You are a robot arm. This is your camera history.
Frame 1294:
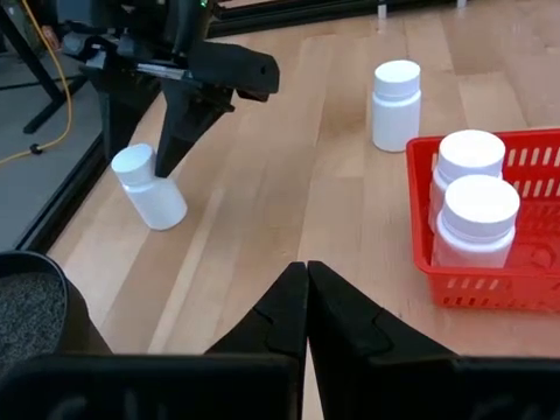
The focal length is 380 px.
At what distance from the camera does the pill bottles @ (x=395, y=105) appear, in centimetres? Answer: 31 cm
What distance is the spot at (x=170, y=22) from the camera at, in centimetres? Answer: 25 cm
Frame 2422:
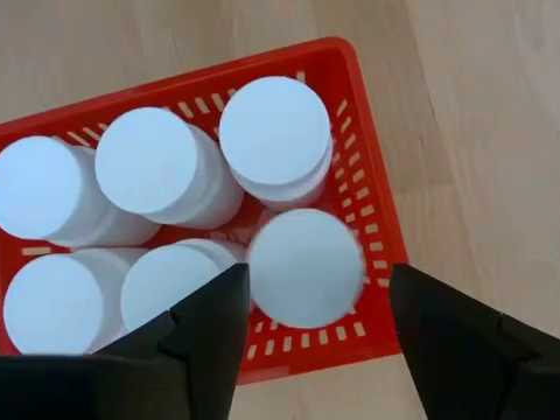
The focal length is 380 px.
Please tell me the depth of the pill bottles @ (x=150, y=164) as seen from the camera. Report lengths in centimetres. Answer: 12 cm
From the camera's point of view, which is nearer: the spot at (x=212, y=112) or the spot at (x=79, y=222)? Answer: The spot at (x=79, y=222)
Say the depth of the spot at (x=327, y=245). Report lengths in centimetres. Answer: 11 cm
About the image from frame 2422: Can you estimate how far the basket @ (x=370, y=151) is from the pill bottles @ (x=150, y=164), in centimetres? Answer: 7 cm
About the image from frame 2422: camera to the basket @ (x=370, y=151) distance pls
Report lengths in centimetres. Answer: 13 cm
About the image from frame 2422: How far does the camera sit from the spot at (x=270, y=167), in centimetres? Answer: 11 cm
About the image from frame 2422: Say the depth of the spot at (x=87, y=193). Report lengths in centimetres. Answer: 12 cm
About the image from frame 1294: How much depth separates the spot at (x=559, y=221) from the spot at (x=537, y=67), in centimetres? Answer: 13 cm
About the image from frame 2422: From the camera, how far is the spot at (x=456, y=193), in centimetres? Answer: 18 cm
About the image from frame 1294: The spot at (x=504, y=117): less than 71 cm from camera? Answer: Yes
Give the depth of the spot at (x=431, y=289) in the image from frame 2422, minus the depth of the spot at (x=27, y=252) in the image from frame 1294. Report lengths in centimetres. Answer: -11 cm
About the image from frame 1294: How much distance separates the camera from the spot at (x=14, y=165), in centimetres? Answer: 201 cm
